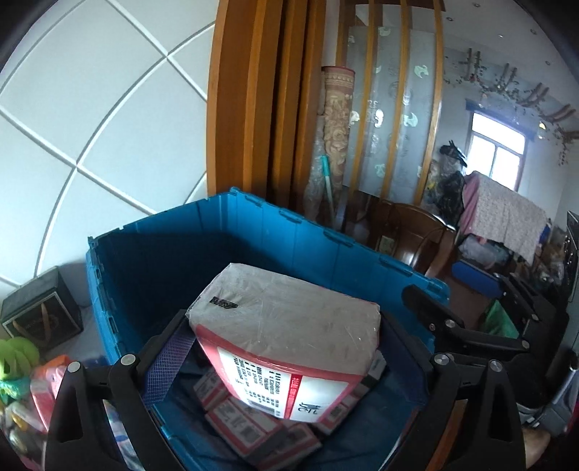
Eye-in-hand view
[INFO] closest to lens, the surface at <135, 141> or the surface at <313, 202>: The surface at <135, 141>
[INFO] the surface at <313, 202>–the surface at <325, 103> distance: 54cm
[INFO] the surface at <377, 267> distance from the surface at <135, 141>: 72cm
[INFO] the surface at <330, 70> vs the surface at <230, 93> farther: The surface at <330, 70>
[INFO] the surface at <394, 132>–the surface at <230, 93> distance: 96cm
